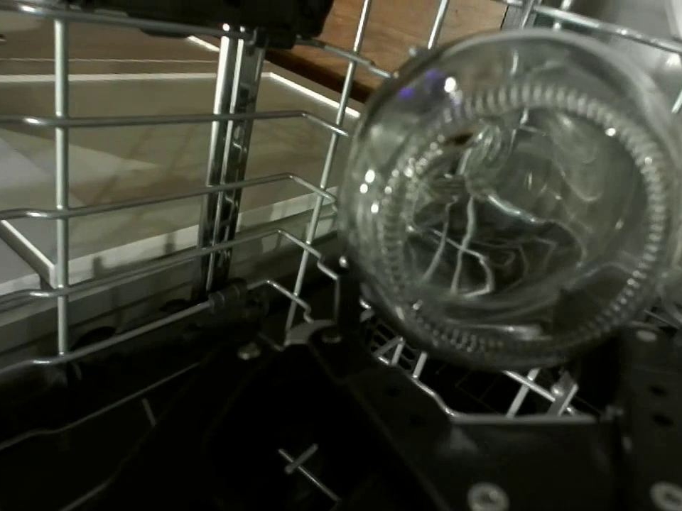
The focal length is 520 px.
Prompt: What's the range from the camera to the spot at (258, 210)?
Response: 452 millimetres

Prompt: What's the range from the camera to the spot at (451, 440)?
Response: 81 millimetres

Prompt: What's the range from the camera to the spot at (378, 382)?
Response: 98 millimetres

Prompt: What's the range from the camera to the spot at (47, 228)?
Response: 357 millimetres

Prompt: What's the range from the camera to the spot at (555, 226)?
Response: 129 millimetres

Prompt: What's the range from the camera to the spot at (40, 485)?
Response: 283 millimetres

